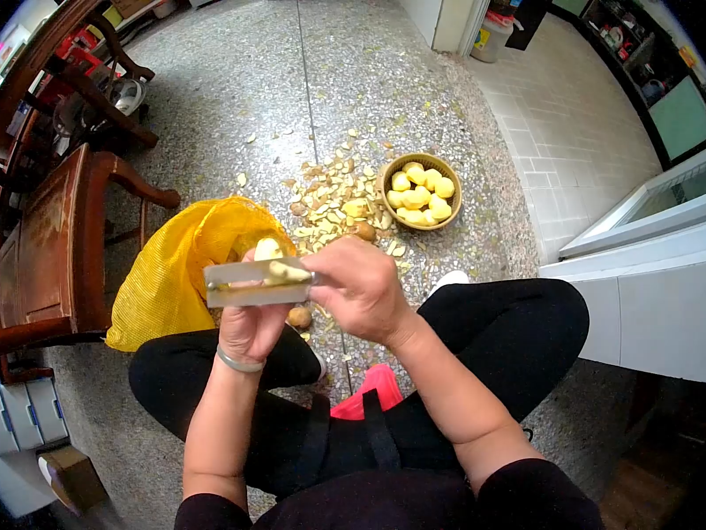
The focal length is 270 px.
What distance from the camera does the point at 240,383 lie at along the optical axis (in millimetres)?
266

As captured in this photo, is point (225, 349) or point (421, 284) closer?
point (225, 349)

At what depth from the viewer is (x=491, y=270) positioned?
688 millimetres

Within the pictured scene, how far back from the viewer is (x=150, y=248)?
45.5cm

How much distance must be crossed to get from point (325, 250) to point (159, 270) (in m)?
0.400

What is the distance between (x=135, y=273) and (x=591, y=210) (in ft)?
4.790

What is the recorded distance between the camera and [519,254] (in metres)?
0.694

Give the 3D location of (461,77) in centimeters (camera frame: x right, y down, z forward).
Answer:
(42.1, -70.7, 78.4)

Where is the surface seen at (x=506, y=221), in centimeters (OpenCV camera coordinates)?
(46.0, -13.0, 70.7)

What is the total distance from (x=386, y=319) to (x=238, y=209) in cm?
51.2

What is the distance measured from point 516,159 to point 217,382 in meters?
1.016

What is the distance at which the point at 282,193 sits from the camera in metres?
0.730

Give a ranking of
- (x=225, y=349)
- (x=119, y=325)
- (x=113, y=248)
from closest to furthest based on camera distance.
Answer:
(x=225, y=349) → (x=119, y=325) → (x=113, y=248)

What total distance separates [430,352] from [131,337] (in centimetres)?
52.0

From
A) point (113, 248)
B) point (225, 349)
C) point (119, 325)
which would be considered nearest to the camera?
point (225, 349)

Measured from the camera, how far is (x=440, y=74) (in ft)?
2.565

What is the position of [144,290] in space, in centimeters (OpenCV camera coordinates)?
(-40.8, 5.1, 41.3)

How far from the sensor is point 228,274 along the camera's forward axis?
198 mm

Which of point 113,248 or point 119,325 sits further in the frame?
point 113,248

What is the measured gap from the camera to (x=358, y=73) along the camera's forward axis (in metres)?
0.785

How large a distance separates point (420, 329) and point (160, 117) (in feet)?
4.032

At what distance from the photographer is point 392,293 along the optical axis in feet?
0.771
